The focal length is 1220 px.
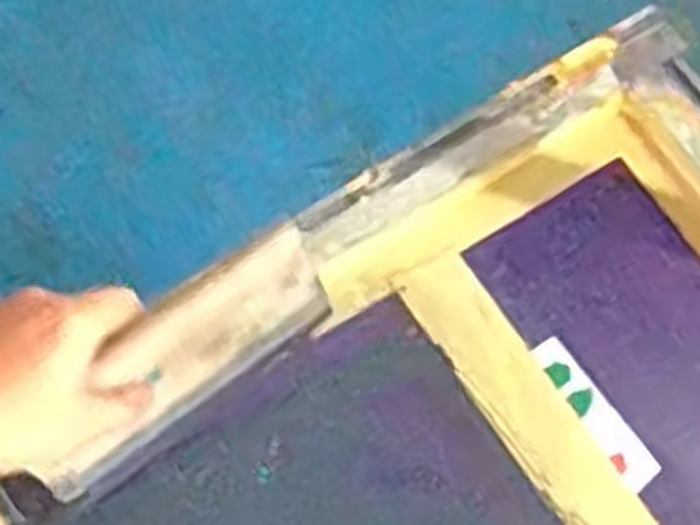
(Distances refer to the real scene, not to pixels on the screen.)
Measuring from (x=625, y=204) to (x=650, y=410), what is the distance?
0.134 metres

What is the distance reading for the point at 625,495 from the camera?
0.712m

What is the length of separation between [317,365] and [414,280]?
0.264ft

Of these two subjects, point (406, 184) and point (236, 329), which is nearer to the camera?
point (236, 329)

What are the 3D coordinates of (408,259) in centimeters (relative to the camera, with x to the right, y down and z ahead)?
(3.7, -0.2, 76.9)

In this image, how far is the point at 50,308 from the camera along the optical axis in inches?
22.15

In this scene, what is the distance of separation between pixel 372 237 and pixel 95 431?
0.243 m

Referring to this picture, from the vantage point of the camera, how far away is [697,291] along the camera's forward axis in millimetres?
772

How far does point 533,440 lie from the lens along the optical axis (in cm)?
73.4

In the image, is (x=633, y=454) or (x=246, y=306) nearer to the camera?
(x=246, y=306)

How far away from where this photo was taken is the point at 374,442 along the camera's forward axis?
2.448 feet

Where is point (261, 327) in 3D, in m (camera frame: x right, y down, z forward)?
(-0.047, 0.035, 0.647)

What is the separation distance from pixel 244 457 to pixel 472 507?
14.2 centimetres

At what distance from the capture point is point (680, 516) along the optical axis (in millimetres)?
763

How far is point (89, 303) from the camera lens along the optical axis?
0.578 m

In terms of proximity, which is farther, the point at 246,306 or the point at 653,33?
the point at 653,33

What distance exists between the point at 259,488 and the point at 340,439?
5.8 cm

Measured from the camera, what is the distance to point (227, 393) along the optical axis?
2.456ft

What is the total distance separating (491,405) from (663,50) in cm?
24.6

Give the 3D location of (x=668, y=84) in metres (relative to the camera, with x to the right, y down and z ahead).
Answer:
(0.199, -0.111, 0.766)

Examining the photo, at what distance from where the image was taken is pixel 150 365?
60.3 cm
